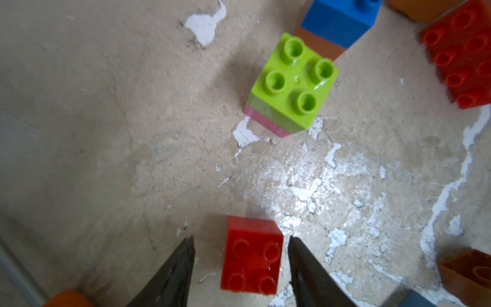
Operator: If you kept only the pixel columns with index above width / 2, would the blue cube at (338, 20) still be visible?
Robot: yes
Operator: If the image were flipped top to bottom before planning, on which side, right or left, would the blue cube at (338, 20) appear?
Robot: right
